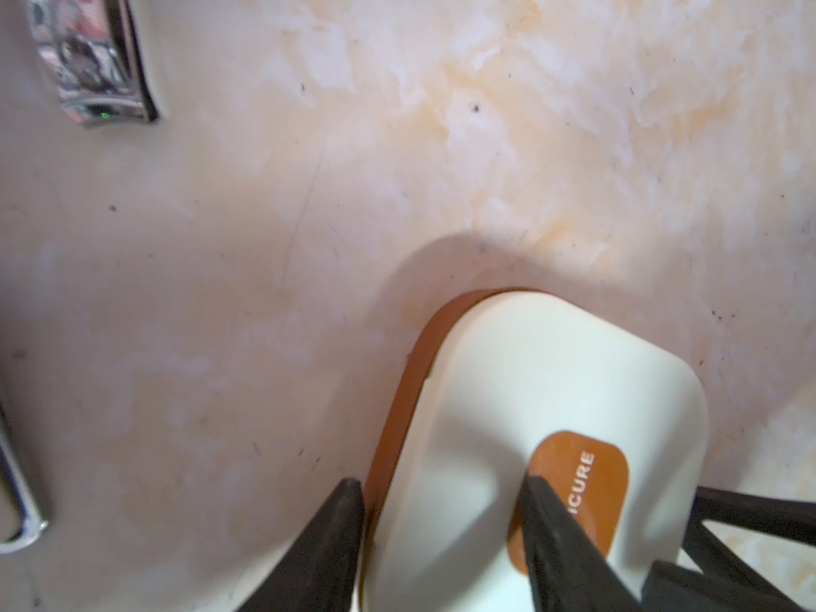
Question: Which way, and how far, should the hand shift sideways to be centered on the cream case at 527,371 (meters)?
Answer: right: 0.024 meters

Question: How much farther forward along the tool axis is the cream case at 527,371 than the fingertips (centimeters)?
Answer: 1.3 centimeters

